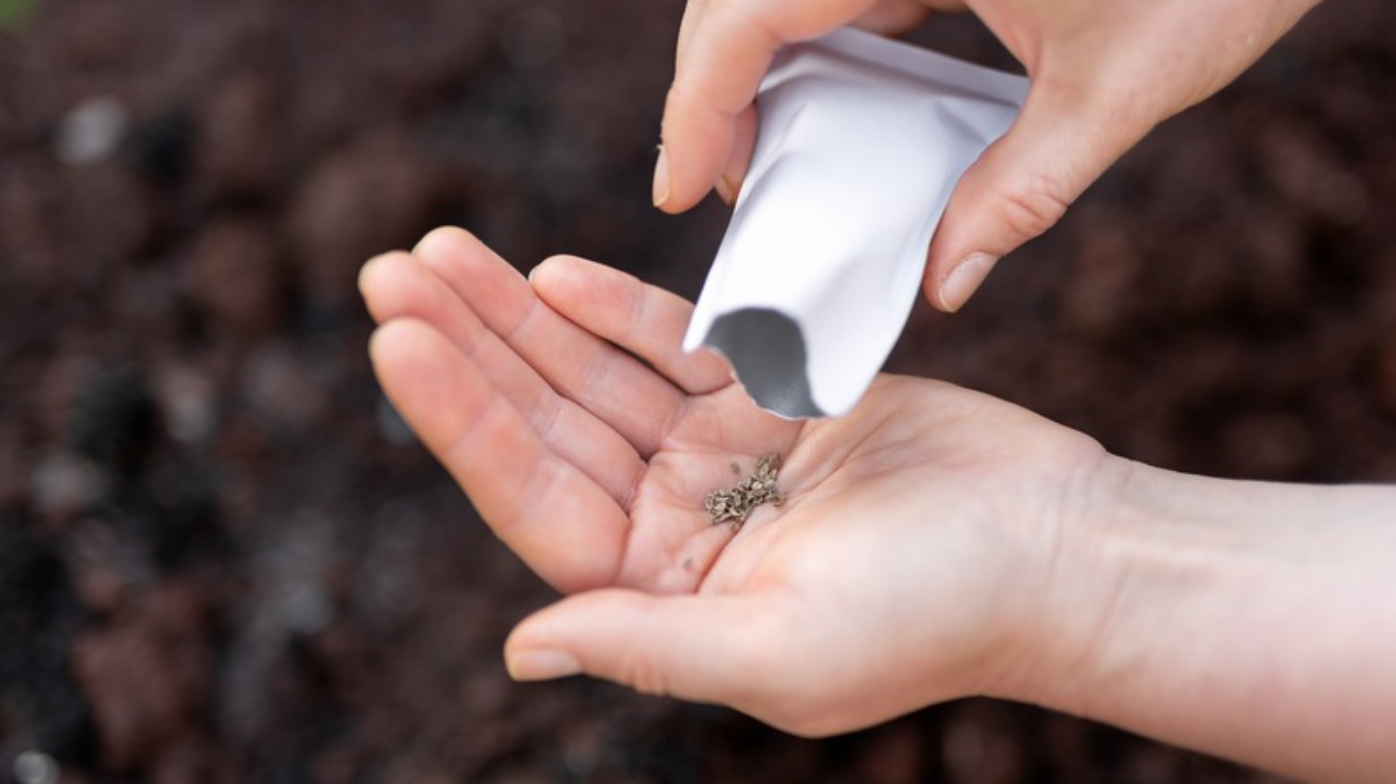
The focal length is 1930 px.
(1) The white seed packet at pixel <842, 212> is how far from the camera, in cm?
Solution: I'd say 41.9 cm.
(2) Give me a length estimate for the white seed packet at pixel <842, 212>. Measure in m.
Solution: It comes to about 0.085 m.
